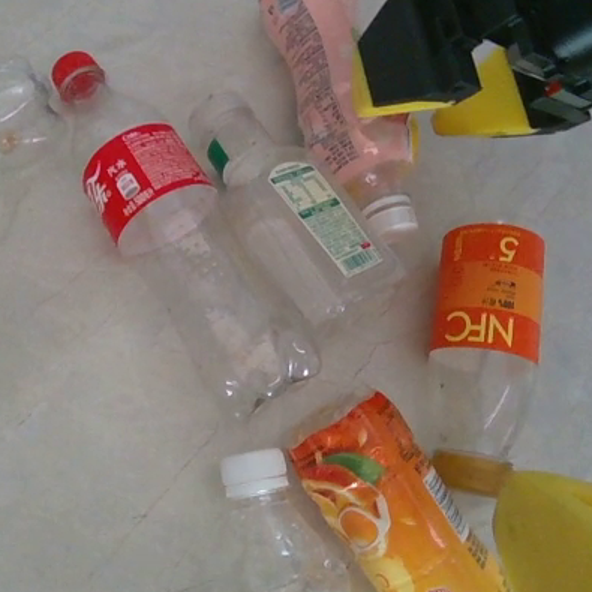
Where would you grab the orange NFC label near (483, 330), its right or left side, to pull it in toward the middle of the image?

left

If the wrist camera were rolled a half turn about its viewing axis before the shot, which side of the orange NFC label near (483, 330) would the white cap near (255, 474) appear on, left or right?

right

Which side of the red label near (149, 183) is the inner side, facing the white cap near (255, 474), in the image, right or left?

right

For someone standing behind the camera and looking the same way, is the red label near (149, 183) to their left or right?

left

